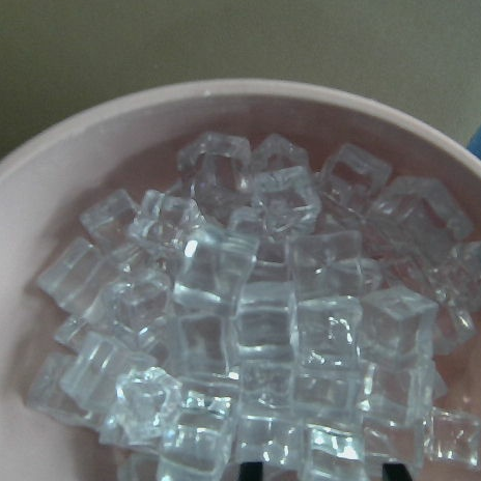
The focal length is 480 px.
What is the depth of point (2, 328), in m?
0.171
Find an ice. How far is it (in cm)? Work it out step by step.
Pixel: (454, 431)
Endpoints: (428, 434), (479, 442)
Size in the image = √((479 − 428)² + (442 − 434)²) = 52 px
Physical size ≈ 1.8 cm
Depth = focal length × physical size ÷ size in the image = 480 × 1.8 ÷ 52 = 16.6 cm
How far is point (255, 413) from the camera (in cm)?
17.5
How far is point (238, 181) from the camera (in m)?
0.168
